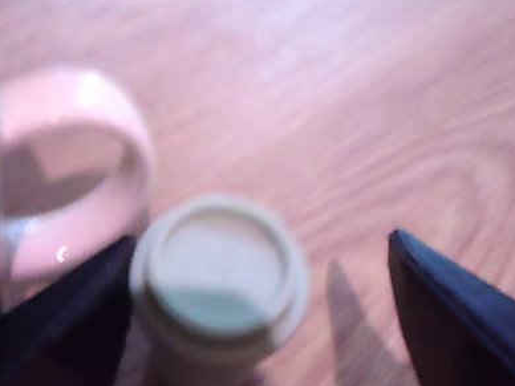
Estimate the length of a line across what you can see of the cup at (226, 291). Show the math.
True size ≈ 3.4 cm
Edges: (141, 325), (304, 262)
Size in the image = √((304 - 141)² + (325 - 262)²) = 175 px
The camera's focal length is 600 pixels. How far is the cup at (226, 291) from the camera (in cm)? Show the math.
Distance = focal length · true size / size in the image = 600 · 3.4 / 175 = 11.7 cm
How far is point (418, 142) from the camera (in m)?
0.219
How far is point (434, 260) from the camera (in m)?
0.113
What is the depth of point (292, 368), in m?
0.151
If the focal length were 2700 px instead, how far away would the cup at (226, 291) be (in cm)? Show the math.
Distance = focal length · true size / size in the image = 2700 · 3.4 / 175 = 52.5 cm
